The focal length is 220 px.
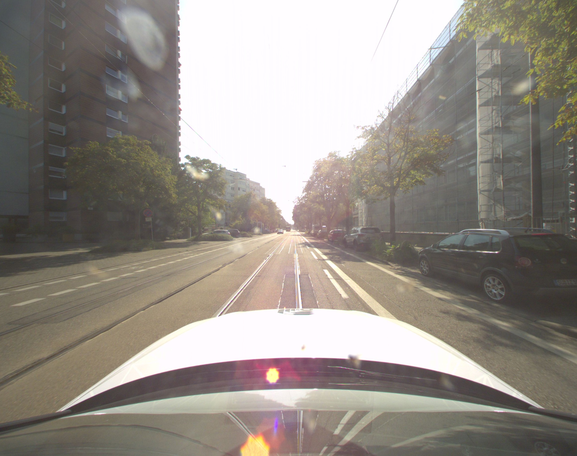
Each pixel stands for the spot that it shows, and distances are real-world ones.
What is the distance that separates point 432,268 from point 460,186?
22.5m

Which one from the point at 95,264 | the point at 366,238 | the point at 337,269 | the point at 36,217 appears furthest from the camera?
the point at 36,217

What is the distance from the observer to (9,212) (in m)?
31.4

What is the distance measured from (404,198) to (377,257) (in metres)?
25.2

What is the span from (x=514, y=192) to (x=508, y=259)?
1296cm

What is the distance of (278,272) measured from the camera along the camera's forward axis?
7.42 meters

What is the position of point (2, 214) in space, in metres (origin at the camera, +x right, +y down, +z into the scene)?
(-41.55, -1.67, 30.89)

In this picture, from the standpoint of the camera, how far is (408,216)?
31026 mm

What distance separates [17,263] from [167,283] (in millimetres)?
10630

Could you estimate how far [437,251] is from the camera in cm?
646

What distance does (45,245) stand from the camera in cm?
2036

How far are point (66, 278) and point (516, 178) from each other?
73.7ft

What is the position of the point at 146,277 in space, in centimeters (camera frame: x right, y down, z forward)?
(-478, 164, 707)

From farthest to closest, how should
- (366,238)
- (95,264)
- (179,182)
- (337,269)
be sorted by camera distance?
(179,182) → (366,238) → (95,264) → (337,269)

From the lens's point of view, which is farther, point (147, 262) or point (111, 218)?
point (111, 218)

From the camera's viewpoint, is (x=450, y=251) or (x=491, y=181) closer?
(x=450, y=251)

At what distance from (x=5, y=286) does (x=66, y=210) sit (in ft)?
99.7

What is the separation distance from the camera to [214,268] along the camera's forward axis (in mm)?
8385

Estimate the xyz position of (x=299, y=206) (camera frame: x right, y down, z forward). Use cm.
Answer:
(197, -598, 6453)

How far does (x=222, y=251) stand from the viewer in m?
14.9

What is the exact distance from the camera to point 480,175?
50.3 feet

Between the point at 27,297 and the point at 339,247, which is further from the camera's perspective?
the point at 339,247

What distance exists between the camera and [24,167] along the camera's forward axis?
3274 centimetres
